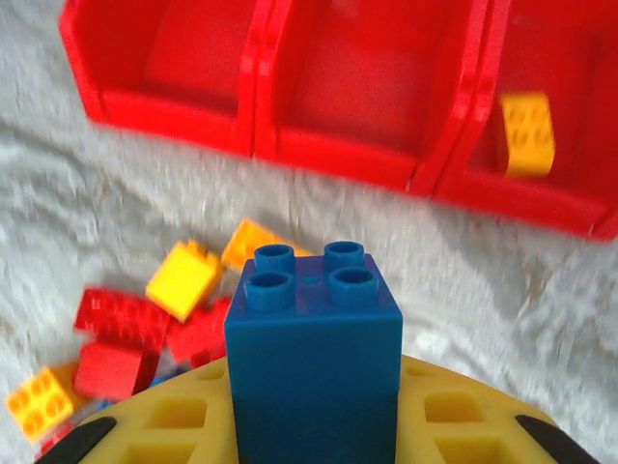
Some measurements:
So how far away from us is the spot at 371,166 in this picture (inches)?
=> roughly 9.6 in
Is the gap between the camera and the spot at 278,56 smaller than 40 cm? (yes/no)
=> yes
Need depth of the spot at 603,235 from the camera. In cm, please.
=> roughly 24.1 cm
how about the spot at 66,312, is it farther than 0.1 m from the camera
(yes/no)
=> yes
